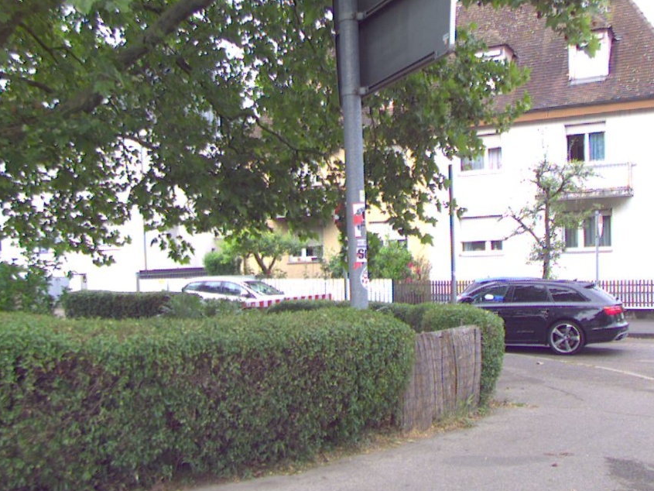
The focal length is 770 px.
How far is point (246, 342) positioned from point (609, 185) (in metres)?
22.7

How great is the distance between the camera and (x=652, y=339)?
1793 cm

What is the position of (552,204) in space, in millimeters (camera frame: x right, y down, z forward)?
(7778, -1325, 27072)

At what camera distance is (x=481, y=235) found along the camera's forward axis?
93.2 feet

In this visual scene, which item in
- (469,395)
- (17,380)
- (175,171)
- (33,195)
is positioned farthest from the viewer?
(33,195)

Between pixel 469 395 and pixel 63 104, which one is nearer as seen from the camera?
pixel 469 395

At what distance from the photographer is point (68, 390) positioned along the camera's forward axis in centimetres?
408

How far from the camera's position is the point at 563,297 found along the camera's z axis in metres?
15.5

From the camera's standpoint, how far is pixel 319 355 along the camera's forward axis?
536 centimetres

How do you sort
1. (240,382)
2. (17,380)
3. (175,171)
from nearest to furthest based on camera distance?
(17,380)
(240,382)
(175,171)

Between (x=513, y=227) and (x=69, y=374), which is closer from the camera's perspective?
(x=69, y=374)

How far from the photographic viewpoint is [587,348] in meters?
15.9

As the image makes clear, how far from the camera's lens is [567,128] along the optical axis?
88.4 ft

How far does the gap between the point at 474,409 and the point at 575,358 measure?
24.9ft

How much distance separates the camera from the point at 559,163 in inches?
920

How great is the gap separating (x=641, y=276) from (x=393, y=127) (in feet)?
59.7

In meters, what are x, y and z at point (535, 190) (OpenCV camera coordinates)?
(7.30, -1.84, 27.34)

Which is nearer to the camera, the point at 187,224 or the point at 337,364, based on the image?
the point at 337,364

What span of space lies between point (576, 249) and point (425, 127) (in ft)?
63.3

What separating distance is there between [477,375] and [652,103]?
20.9 meters

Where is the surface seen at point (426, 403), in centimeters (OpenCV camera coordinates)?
(90, 138, 689)

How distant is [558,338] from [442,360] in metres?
9.09

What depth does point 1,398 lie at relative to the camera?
4.04 meters
